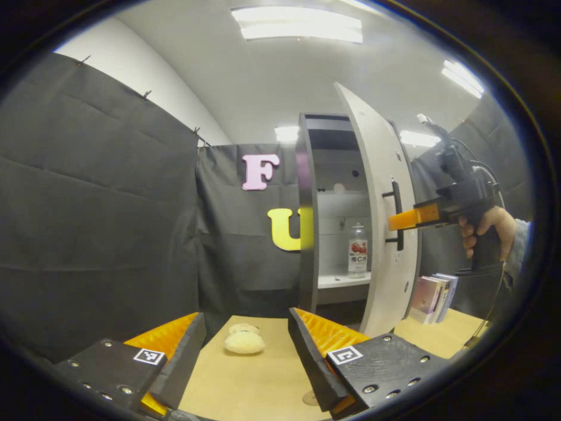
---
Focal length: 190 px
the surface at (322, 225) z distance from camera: 93.6cm.
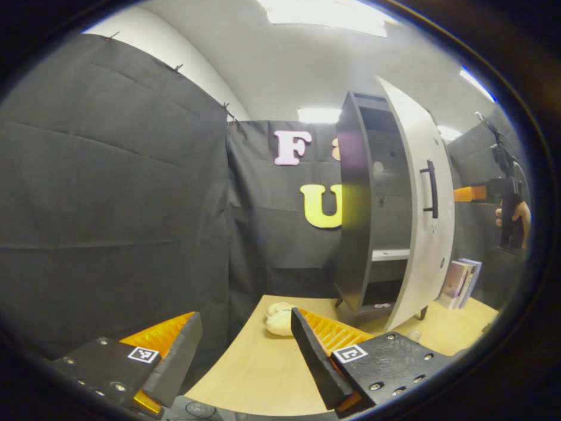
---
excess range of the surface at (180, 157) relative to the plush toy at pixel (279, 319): 34.0cm.
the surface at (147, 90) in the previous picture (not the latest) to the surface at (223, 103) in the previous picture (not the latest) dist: 178.4cm.
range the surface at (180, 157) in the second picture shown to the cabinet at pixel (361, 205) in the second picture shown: 96.1cm.
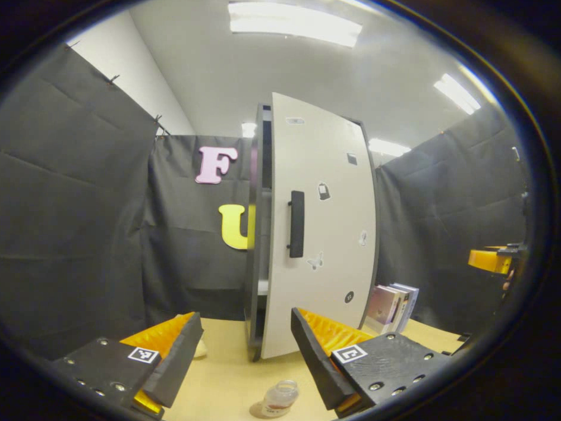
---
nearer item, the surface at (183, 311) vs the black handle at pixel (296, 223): The black handle at pixel (296, 223).
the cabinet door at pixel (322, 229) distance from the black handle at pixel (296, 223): 11.4cm.
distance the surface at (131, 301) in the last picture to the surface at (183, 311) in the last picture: 36.1cm.
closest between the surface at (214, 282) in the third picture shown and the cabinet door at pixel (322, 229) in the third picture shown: The cabinet door at pixel (322, 229) in the third picture shown.
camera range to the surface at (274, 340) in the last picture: 45.9cm.
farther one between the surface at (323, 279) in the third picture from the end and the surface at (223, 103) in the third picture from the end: The surface at (223, 103) in the third picture from the end.
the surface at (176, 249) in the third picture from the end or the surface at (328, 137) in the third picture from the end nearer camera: The surface at (328, 137) in the third picture from the end.
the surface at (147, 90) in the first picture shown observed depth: 121.7cm.
